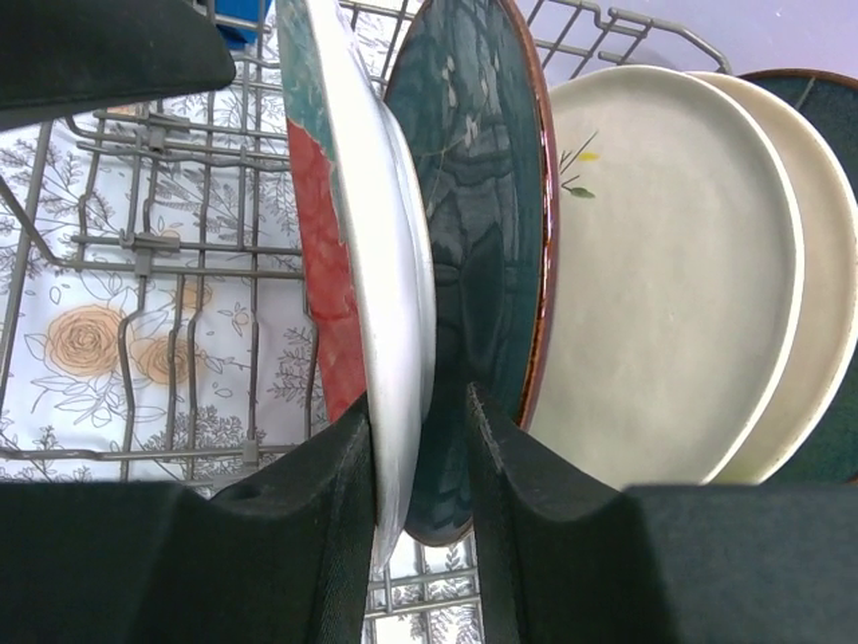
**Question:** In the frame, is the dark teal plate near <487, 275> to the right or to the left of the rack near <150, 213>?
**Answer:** Right

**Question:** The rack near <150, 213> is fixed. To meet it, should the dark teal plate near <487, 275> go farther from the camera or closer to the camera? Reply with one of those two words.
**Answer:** Farther

